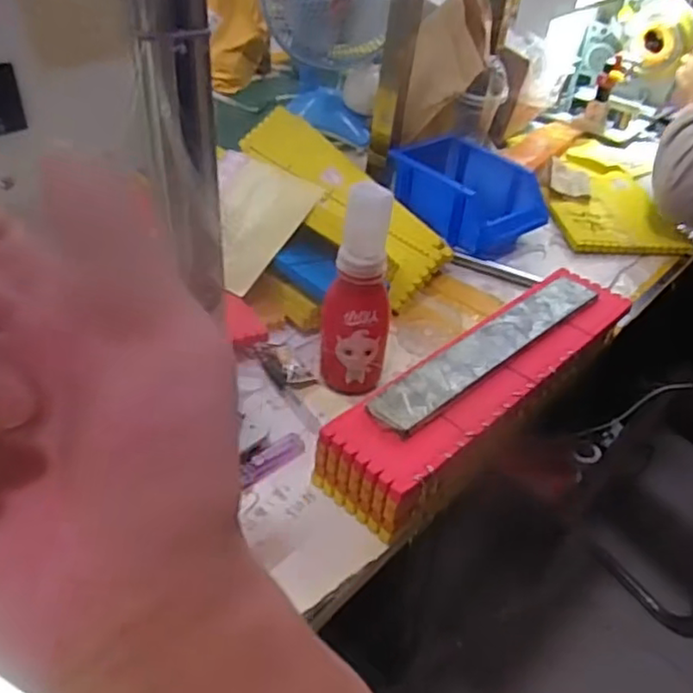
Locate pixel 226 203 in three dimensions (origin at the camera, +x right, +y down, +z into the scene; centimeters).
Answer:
(-12.9, -15.3, 70.4)

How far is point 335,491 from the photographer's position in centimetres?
49.2

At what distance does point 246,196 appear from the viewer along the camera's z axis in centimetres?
71.6

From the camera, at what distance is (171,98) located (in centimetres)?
37.5

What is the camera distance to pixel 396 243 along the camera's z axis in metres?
0.713

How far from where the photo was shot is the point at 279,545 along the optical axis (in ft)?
1.522

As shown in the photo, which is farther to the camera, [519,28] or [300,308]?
[519,28]

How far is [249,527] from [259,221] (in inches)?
13.98

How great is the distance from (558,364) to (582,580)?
875 mm

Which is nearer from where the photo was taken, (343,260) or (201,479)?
(201,479)

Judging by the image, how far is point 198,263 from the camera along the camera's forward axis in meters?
0.428

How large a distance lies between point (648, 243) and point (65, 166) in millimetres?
695

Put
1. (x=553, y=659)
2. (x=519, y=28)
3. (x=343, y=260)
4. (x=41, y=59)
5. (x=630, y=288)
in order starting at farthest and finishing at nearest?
(x=553, y=659) → (x=519, y=28) → (x=630, y=288) → (x=343, y=260) → (x=41, y=59)

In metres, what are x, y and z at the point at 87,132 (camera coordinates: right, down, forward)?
(-0.176, -0.146, 0.447)

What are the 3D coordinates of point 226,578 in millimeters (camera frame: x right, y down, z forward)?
(-33, 63, 178)

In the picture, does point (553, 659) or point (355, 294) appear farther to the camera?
point (553, 659)

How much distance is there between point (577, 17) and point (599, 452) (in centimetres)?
86.4

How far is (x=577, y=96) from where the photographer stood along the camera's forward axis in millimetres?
1183

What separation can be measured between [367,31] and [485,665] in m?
1.124

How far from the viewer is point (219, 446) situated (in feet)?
0.582

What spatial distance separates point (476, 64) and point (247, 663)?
74.8 cm

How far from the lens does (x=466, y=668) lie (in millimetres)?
1221

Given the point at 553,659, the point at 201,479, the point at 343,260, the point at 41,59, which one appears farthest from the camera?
the point at 553,659
